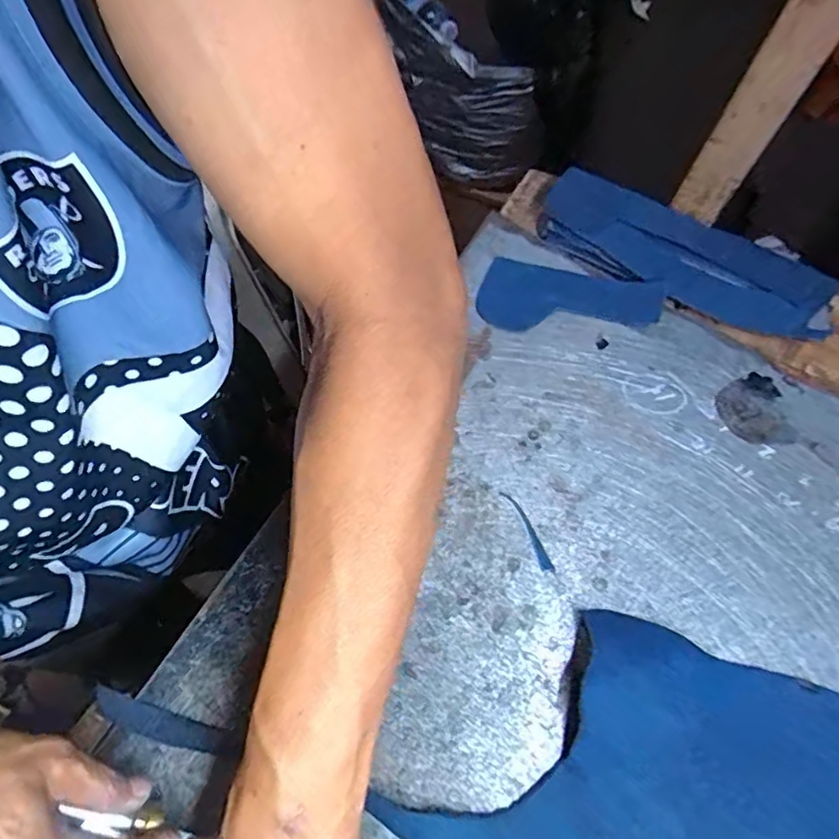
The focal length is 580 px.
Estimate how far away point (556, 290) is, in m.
0.469
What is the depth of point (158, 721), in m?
0.361
